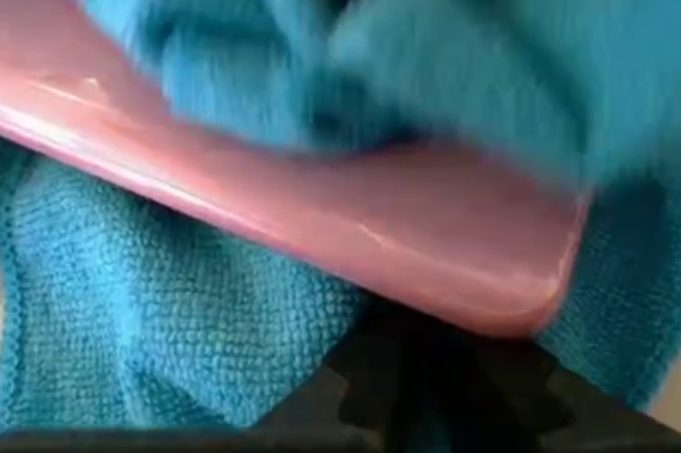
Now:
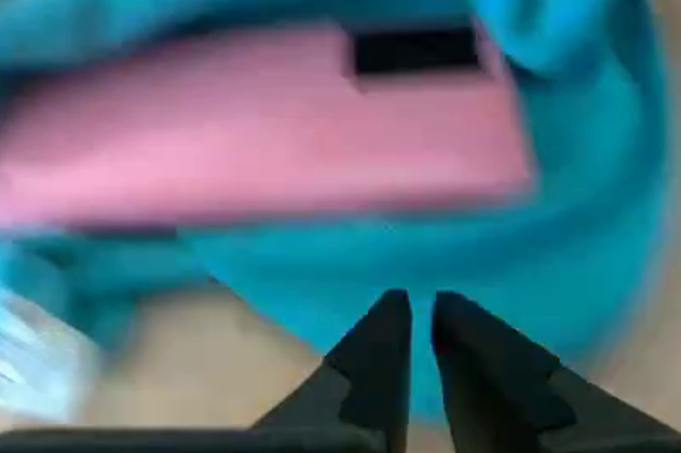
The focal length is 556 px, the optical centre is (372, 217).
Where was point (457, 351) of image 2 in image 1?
on the gripper
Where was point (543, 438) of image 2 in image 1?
on the gripper
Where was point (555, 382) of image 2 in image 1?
on the gripper
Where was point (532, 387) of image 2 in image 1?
on the gripper
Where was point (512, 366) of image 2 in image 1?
on the gripper
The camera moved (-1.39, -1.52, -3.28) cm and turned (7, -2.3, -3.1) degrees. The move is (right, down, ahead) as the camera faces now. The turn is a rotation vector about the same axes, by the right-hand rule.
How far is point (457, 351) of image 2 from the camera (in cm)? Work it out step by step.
In image 1: it moves with the camera, so can't triangulate
Depth by eye ≈ 8.5 cm
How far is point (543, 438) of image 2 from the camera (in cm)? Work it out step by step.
In image 1: it moves with the camera, so can't triangulate
Depth by eye ≈ 5.6 cm
